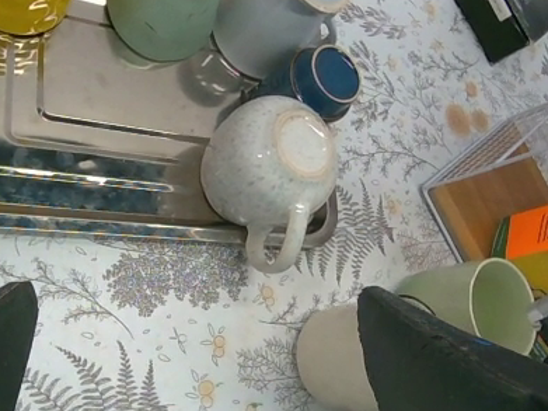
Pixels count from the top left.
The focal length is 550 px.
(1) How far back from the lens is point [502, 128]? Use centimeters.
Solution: Around 69.4 centimeters.
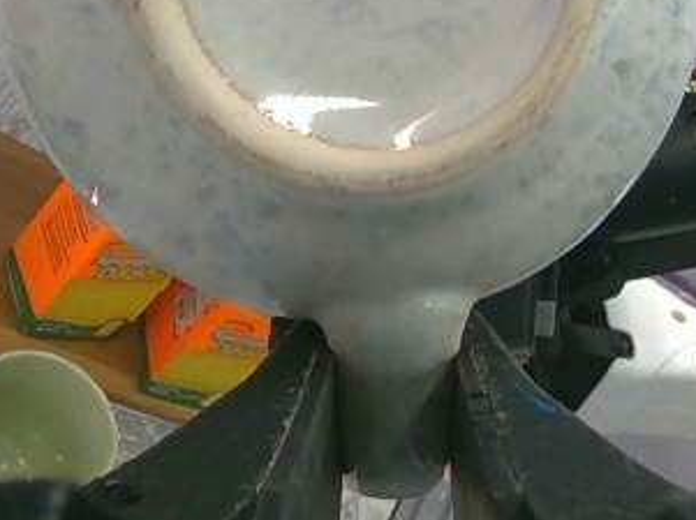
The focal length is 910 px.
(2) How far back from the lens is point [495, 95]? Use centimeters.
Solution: Around 9.5 centimeters.
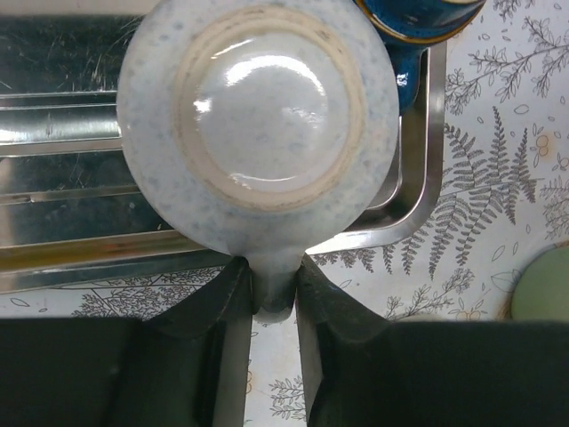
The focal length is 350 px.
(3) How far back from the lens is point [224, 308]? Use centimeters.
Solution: Around 8.5 centimeters.
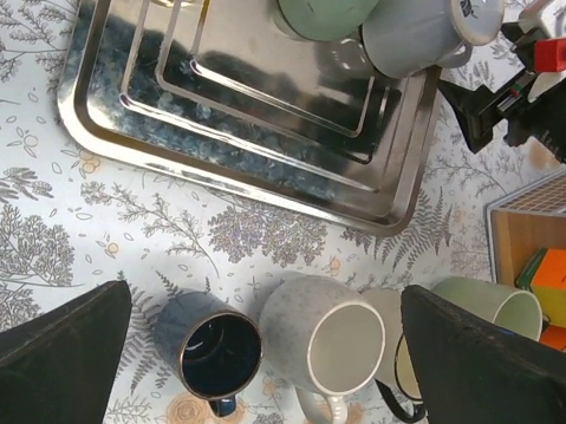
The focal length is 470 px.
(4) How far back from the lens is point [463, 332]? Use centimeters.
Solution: Around 10.2 centimeters.
